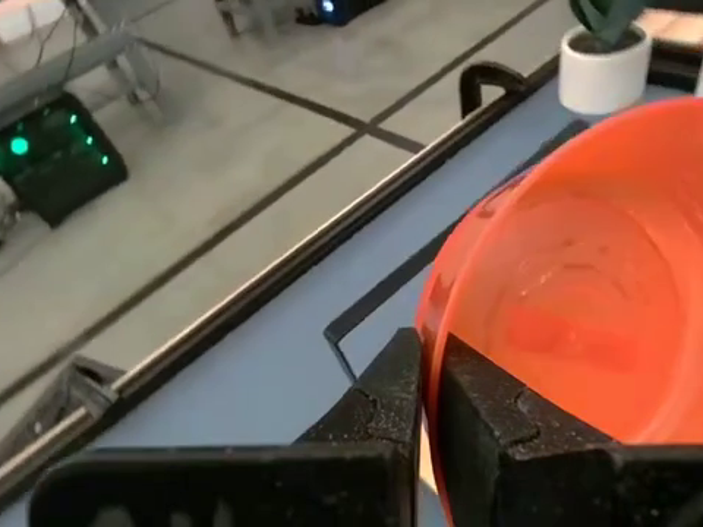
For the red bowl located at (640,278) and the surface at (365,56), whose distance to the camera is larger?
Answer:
surface at (365,56)
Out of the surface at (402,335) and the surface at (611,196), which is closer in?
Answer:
surface at (402,335)
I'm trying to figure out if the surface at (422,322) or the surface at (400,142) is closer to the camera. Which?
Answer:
surface at (422,322)
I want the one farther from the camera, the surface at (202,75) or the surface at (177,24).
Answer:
surface at (177,24)
